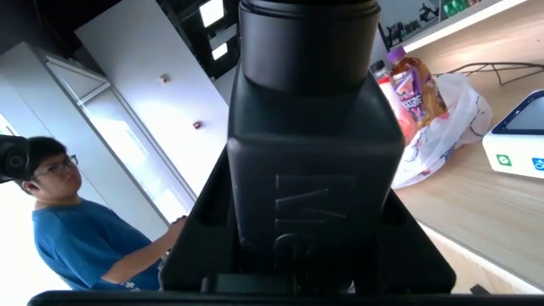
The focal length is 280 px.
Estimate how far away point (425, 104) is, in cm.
51.0
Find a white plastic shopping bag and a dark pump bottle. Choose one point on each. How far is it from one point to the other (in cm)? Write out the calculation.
White plastic shopping bag: at (460, 127), depth ≈ 46.8 cm
Dark pump bottle: at (316, 138), depth ≈ 5.3 cm
Difference in the image plane ≈ 31.8 cm
Depth difference = 46.8 − 5.3 = 41.5 cm
Straight-line distance = √(difference in the image plane² + depth difference²) = √(31.8² + 41.5²) = 52.3 cm
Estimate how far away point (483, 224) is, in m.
0.337
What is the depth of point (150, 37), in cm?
300.5
